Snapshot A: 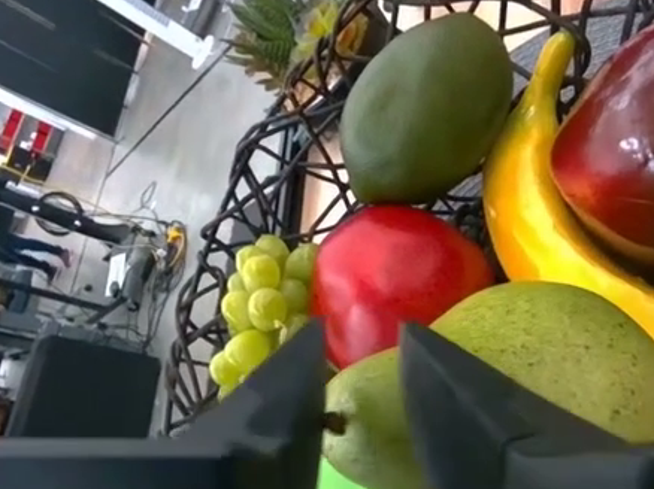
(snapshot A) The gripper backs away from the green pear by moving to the left.
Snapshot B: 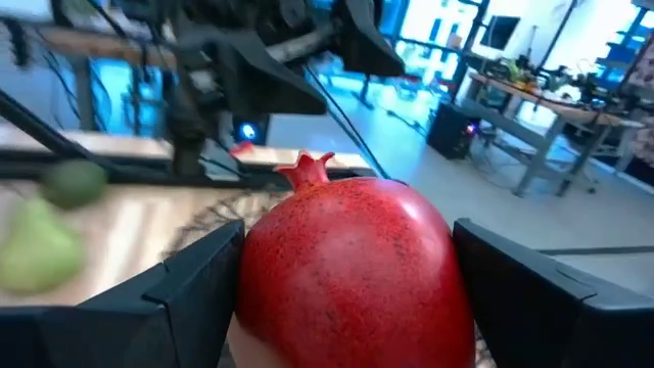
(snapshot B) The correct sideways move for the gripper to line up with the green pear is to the left.
